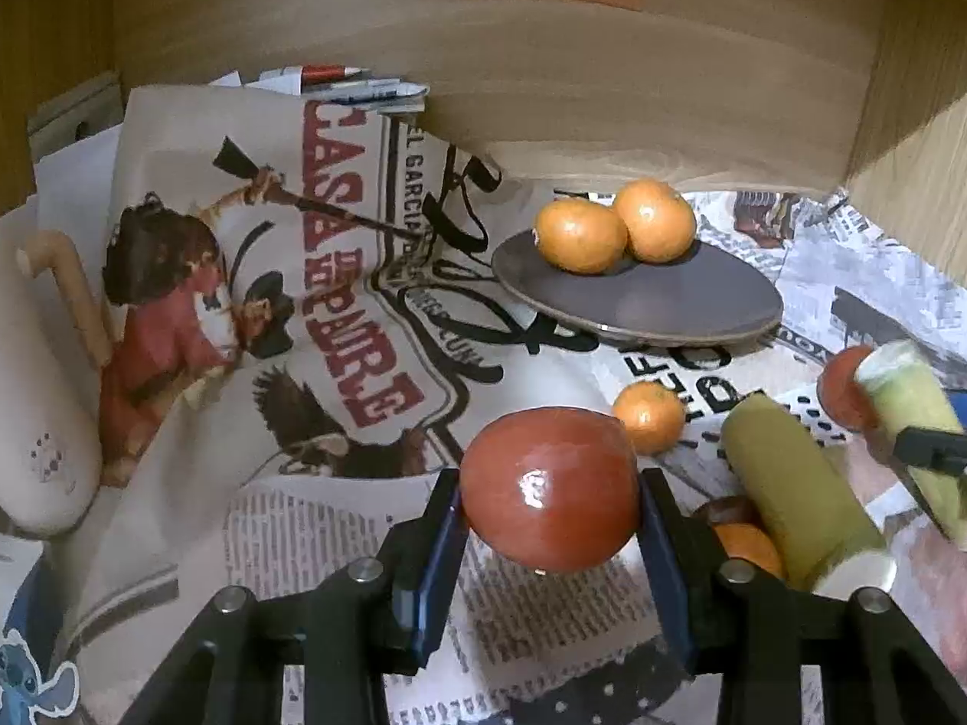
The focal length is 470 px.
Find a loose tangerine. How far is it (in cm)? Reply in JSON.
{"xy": [649, 416], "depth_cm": 20.2}
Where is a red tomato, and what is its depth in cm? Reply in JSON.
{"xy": [550, 488], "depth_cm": 9.3}
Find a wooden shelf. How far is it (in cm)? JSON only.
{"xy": [630, 67], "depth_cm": 35.6}
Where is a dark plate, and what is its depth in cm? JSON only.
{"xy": [638, 297], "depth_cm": 31.1}
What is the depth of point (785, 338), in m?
0.297
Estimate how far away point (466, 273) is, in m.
0.332
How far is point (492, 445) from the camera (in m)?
0.102
